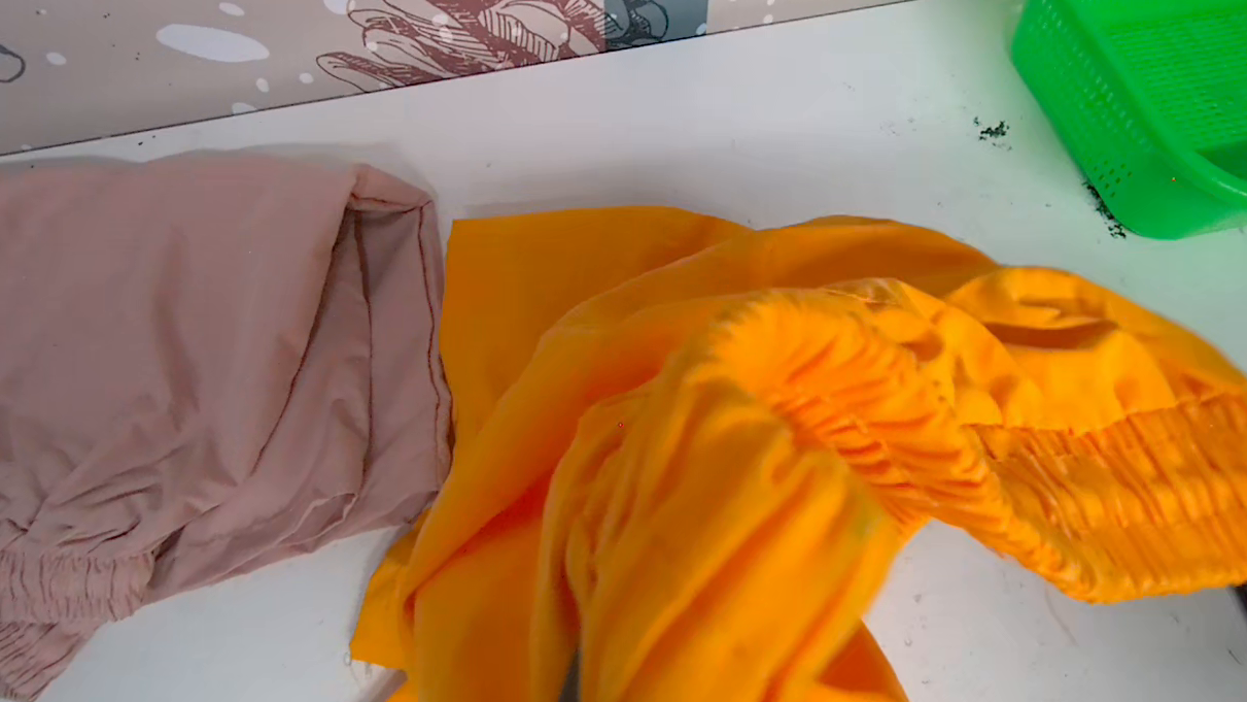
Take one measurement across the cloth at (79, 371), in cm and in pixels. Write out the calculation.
Real size: about 27.4 cm
Opposite edges: (68, 162), (93, 630)
Size in pixels = sqrt((93 - 68)^2 + (630 - 162)^2) = 469 px
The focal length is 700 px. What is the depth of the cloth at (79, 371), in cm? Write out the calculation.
Distance from the camera = focal length * real size / size in pixels = 700 * 27.4 / 469 = 40.9 cm
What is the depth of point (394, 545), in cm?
36.8
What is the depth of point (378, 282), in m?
0.45
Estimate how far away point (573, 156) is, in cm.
50.7
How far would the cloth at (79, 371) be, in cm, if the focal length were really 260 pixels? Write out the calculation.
Distance from the camera = focal length * real size / size in pixels = 260 * 27.4 / 469 = 15.2 cm
